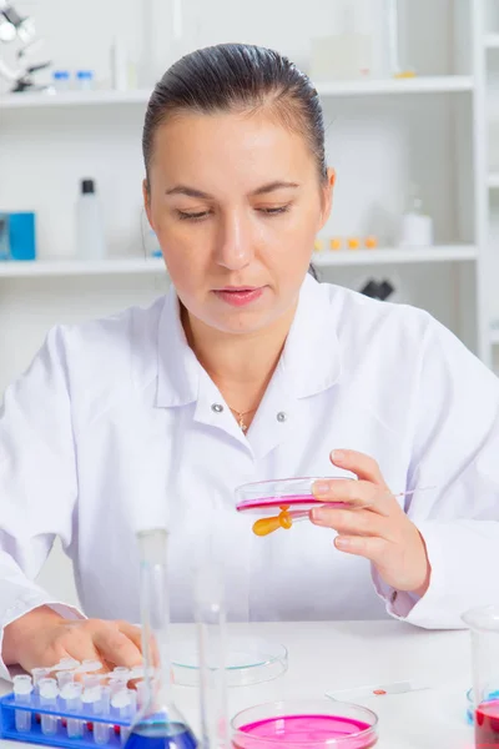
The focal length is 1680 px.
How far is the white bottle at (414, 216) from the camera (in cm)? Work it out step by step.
Opposite edges: (416, 185), (411, 247)
Physical size ≈ 11.0 cm
Size in the image = √((416 − 411)² + (247 − 185)²) = 62 px
Depth = focal length × physical size ÷ size in the image = 1680 × 11.0 ÷ 62 = 298.1 cm
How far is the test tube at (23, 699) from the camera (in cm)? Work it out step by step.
Opposite edges: (22, 674), (22, 731)
Physical size ≈ 4.1 cm
Size in the image = 731 − 674 = 57 px
Depth = focal length × physical size ÷ size in the image = 1680 × 4.1 ÷ 57 = 120.8 cm
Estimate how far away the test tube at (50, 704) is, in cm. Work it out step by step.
Opposite edges: (48, 678), (48, 734)
Physical size ≈ 4.1 cm
Size in the image = 734 − 678 = 56 px
Depth = focal length × physical size ÷ size in the image = 1680 × 4.1 ÷ 56 = 123.0 cm
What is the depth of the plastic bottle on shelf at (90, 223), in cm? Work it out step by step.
Opposite edges: (91, 178), (90, 260)
Physical size ≈ 14.4 cm
Size in the image = √((91 − 90)² + (260 − 178)²) = 82 px
Depth = focal length × physical size ÷ size in the image = 1680 × 14.4 ÷ 82 = 295.0 cm
